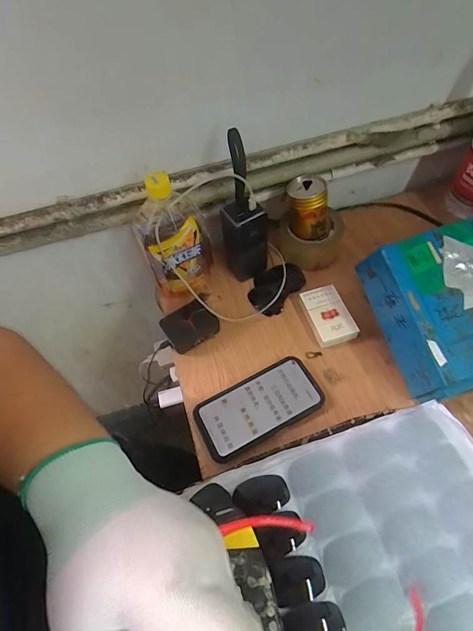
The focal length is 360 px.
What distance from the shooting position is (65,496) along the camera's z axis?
202 millimetres

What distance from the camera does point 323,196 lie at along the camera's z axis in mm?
531

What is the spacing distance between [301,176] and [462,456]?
42.5 centimetres

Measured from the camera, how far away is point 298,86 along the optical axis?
1.552 feet

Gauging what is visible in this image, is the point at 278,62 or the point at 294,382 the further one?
the point at 294,382

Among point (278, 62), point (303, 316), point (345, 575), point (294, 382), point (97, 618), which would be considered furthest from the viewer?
point (303, 316)

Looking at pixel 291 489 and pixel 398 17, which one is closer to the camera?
pixel 291 489

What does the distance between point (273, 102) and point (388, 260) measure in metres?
0.26

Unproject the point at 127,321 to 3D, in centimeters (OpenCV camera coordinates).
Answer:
(-23.9, 1.3, 79.7)

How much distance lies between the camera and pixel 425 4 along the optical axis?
44.2 cm

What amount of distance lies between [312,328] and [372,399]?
0.417ft

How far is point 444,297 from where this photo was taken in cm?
42.8

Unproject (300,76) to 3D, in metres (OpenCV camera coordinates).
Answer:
(0.081, -0.303, 0.458)

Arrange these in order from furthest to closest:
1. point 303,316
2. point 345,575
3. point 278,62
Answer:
point 303,316
point 278,62
point 345,575

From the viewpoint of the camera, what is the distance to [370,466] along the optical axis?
343 mm

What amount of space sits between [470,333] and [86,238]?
0.55 metres

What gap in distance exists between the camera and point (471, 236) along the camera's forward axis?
449mm

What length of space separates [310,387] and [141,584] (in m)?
0.36

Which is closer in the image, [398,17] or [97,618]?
[97,618]

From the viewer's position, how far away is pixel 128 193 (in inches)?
19.99

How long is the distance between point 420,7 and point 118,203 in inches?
17.86

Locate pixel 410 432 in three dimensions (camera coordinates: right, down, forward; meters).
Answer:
(0.173, 0.117, 0.360)

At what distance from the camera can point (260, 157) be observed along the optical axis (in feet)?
1.74
